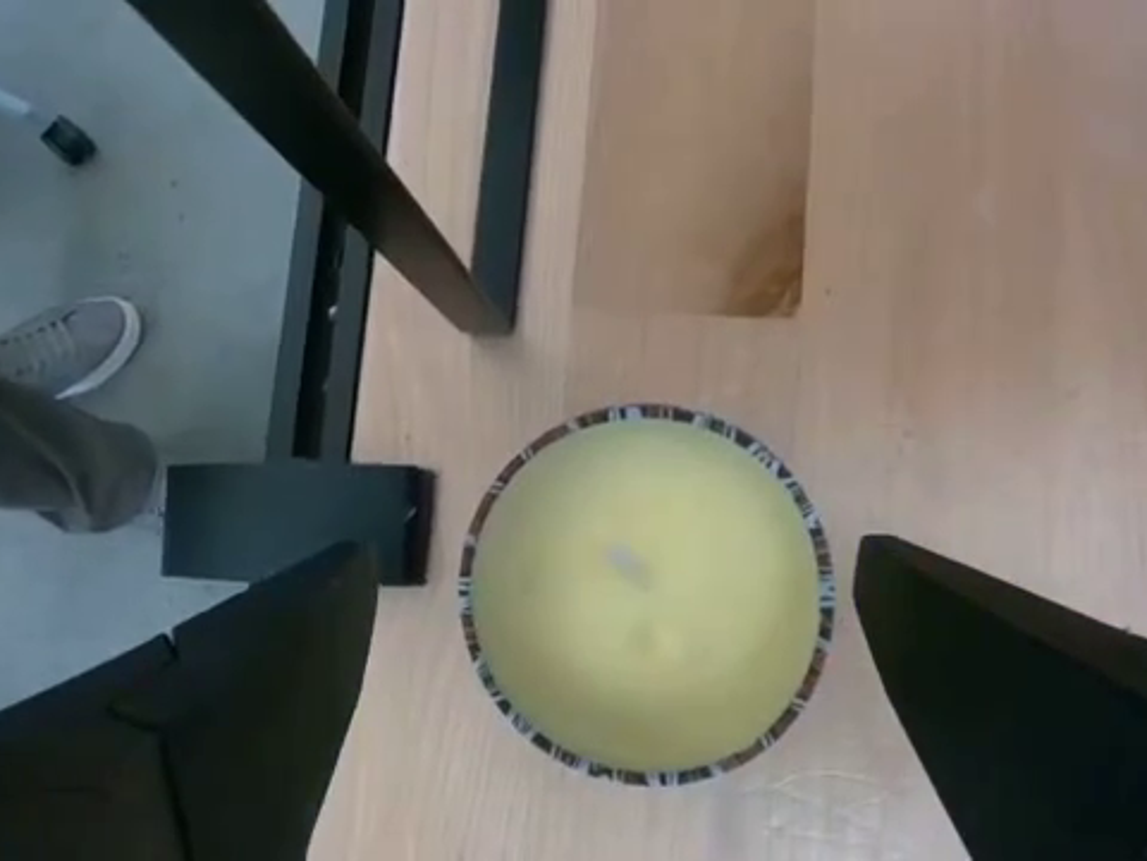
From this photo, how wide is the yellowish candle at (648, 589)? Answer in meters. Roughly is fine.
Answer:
Approximately 0.06 m.
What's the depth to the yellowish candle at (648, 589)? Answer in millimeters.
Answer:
Around 123 mm.
